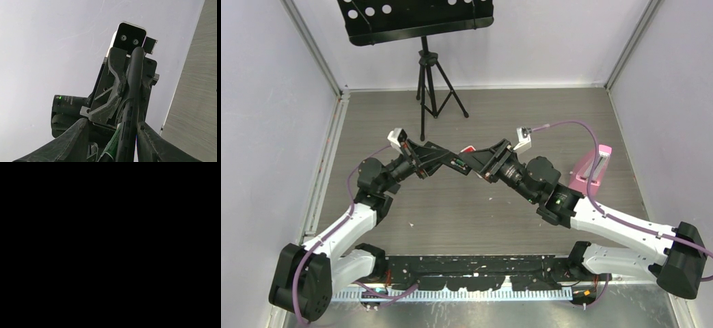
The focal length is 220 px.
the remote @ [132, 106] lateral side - Right.
